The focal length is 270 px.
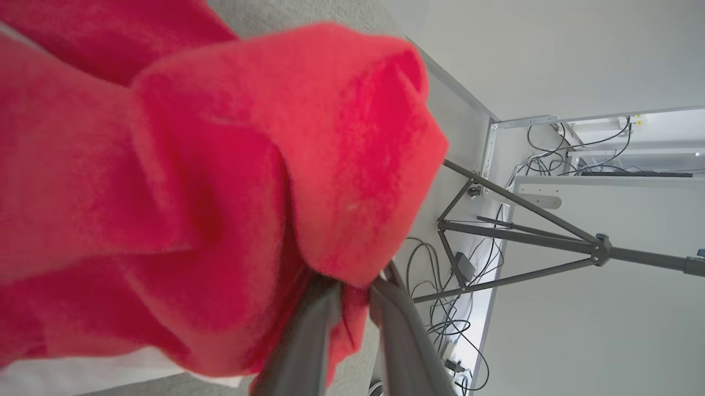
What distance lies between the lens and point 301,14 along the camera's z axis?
177 mm

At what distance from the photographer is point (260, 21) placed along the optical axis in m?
0.157

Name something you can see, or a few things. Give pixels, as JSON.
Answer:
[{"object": "garment stand dark tripod legs", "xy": [523, 230]}]
